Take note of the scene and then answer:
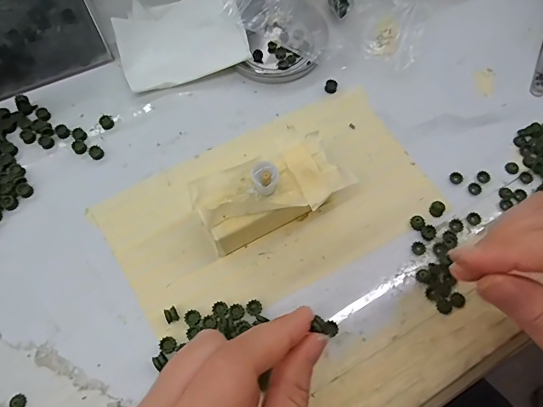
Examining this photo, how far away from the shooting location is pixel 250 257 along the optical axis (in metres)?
0.244

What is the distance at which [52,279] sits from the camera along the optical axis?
24.0cm

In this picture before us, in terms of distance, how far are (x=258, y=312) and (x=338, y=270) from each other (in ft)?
0.176

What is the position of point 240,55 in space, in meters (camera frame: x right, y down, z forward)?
(-0.022, -0.106, 0.286)

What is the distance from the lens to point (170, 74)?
11.40 inches

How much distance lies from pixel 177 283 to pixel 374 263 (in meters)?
0.118

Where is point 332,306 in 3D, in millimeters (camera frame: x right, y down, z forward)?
(35, 59, 231)

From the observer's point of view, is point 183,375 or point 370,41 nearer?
point 183,375

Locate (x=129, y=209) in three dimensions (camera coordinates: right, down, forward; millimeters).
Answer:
(-90, 4, 255)

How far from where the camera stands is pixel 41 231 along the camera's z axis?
0.825 feet

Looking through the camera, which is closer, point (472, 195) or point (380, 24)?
point (472, 195)

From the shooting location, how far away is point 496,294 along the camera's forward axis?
0.165 metres

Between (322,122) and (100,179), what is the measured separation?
0.503ft

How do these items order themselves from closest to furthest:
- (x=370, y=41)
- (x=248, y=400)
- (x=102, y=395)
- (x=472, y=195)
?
1. (x=248, y=400)
2. (x=102, y=395)
3. (x=472, y=195)
4. (x=370, y=41)

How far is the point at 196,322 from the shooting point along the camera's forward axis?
0.225m

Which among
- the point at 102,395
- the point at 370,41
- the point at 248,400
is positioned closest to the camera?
the point at 248,400

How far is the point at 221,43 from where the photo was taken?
0.952 ft

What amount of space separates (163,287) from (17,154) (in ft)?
0.454

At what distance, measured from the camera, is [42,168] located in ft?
0.874

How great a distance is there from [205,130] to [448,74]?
0.181 m

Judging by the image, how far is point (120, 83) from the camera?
0.962 ft

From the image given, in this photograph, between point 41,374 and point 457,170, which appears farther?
point 457,170

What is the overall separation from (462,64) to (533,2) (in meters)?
0.095
